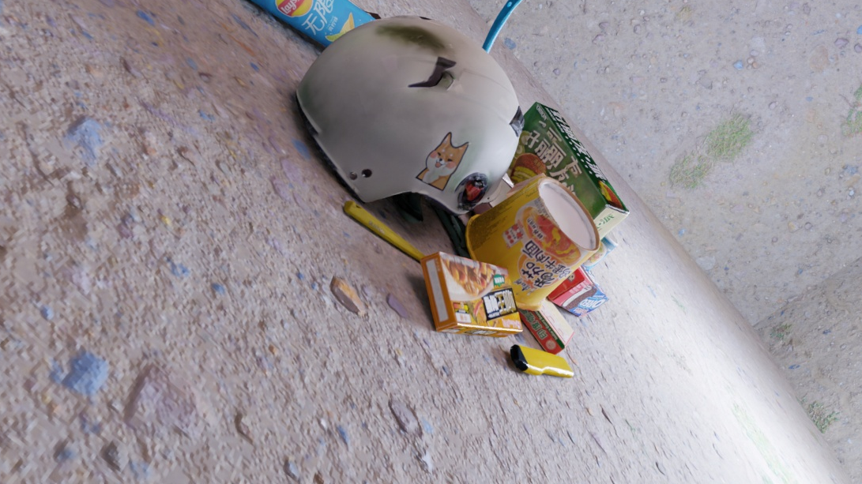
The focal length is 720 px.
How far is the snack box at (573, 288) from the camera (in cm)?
103.1
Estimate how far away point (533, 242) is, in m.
0.81
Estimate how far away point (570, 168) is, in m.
1.09
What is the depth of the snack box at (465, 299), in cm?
75.3
